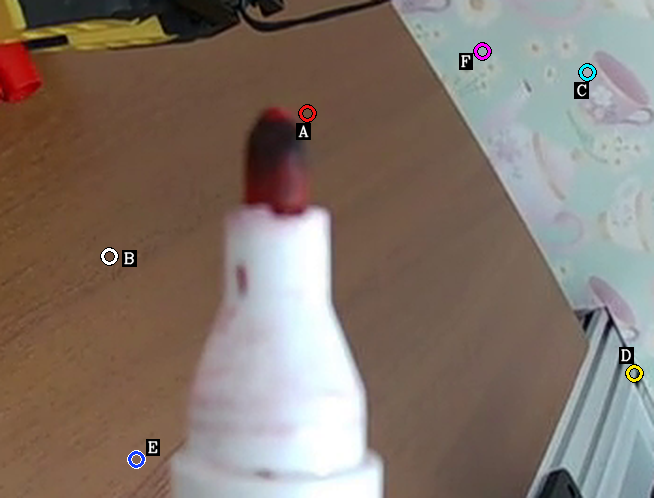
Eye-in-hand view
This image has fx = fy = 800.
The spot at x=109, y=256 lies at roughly 11.5 inches from the camera.
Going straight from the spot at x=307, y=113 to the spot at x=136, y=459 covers 8.9 inches.
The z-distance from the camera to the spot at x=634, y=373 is 25.2 inches.
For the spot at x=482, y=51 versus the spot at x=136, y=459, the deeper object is the spot at x=482, y=51.
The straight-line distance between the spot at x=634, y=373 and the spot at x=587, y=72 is 10.1 inches.
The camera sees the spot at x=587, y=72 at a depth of 23.4 inches.
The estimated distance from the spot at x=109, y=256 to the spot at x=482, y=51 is 16.9 inches.
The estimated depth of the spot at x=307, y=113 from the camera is 16.9 inches.
